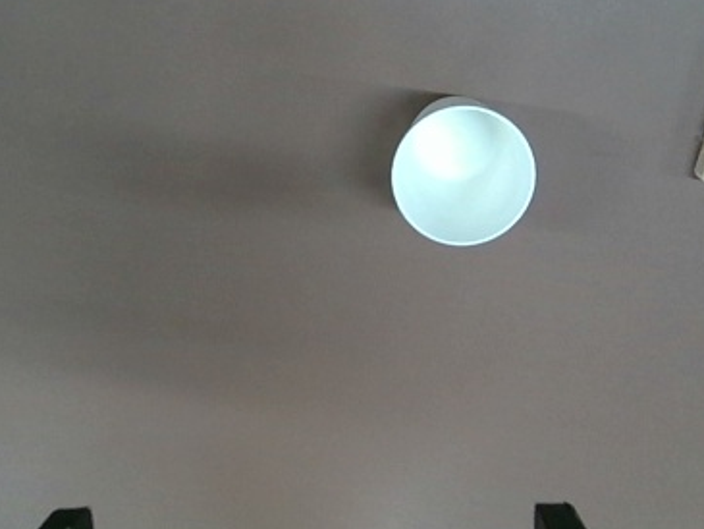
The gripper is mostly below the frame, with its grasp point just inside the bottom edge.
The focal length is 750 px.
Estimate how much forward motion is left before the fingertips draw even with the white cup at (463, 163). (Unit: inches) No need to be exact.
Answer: Roughly 12 in.
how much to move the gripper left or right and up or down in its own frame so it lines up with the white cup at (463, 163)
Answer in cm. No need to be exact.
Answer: The gripper should go 8 cm to the right and 7 cm up.
